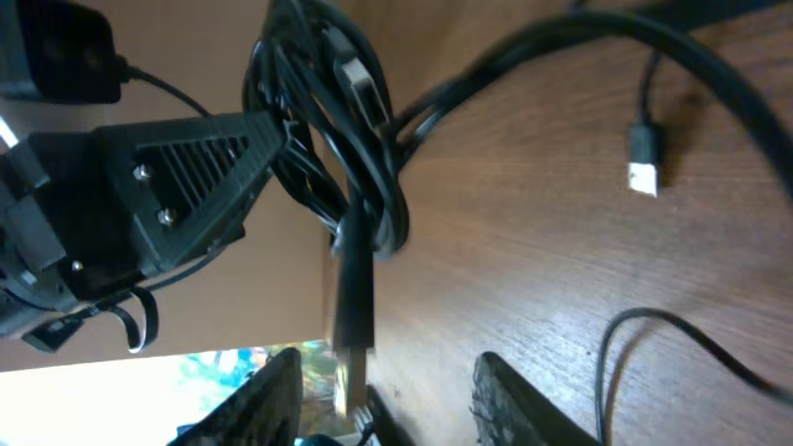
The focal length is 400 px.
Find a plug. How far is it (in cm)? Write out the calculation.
Location: (646, 136)
Opposite edges: (644, 193), (646, 120)
Apparent size = √((646 - 644)² + (193 - 120)²) = 73 px
Real size ≈ 3.2 cm
Distance = focal length × real size / apparent size = 400 × 3.2 / 73 = 17.5 cm
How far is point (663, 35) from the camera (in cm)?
16.2
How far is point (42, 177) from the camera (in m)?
0.15
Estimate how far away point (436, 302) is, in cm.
37.0
